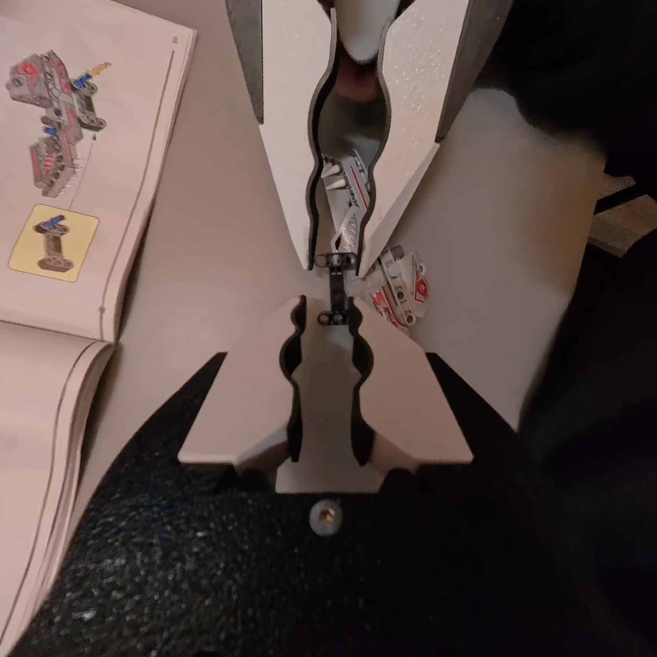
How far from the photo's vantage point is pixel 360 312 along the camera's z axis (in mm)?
119

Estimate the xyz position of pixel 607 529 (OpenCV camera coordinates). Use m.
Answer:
(0.145, 0.104, 0.143)

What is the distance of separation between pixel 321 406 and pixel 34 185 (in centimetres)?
20.5

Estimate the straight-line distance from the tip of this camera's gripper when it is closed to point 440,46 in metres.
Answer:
0.108

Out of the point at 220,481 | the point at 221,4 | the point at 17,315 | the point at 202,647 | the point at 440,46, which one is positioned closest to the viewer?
the point at 202,647

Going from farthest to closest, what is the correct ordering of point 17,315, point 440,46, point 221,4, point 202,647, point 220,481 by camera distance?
point 221,4 → point 17,315 → point 440,46 → point 220,481 → point 202,647

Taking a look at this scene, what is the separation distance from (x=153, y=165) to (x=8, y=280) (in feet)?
0.322

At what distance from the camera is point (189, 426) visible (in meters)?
0.071

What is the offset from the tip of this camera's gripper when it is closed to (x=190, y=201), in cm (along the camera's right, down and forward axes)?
(-8.4, -6.3, 1.5)

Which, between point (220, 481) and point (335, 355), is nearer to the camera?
point (220, 481)

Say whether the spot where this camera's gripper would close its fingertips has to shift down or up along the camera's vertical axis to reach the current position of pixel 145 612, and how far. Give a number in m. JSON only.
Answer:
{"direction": "down", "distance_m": 0.055}

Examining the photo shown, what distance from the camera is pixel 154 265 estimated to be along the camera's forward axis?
0.538 ft

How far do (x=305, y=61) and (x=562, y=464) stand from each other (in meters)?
0.241

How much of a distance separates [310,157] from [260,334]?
0.076 meters

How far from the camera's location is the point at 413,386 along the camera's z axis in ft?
0.271

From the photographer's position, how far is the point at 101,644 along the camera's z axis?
0.122 ft

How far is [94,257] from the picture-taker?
6.02 inches

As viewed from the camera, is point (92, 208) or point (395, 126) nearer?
point (395, 126)

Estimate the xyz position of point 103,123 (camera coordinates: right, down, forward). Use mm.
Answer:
(-130, -119, 160)

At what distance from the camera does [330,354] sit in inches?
7.00

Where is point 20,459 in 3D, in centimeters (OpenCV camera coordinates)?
(-16.1, 6.8, 14.4)

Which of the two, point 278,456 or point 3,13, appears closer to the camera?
point 278,456

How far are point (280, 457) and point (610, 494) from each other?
18.3cm

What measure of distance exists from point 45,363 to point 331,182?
0.588 feet

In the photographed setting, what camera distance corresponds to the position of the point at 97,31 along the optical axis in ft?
0.527

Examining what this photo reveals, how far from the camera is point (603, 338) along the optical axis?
0.168m

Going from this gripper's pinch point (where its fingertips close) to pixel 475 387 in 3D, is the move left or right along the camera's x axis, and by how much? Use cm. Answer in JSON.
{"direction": "right", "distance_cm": 10.2}
